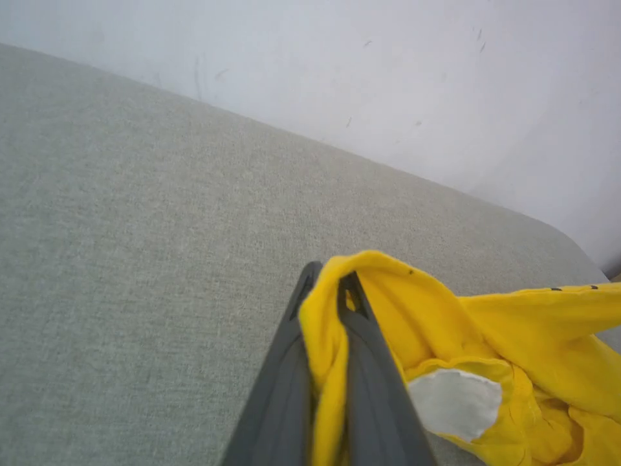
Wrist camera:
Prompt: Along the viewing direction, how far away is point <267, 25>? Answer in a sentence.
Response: Point <267, 25> has a depth from the camera of 0.478 m.

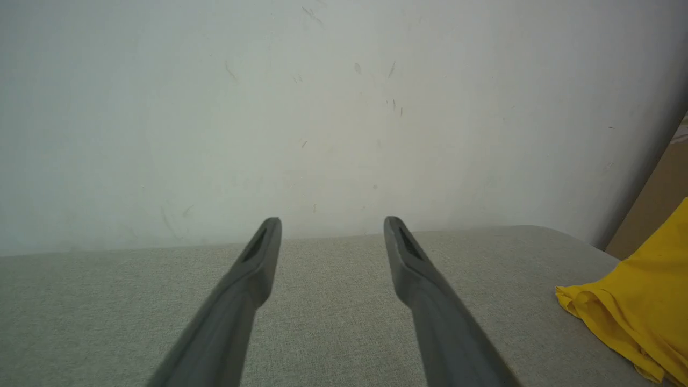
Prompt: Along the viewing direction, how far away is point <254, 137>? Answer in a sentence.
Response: Point <254, 137> has a depth from the camera of 0.452 m.

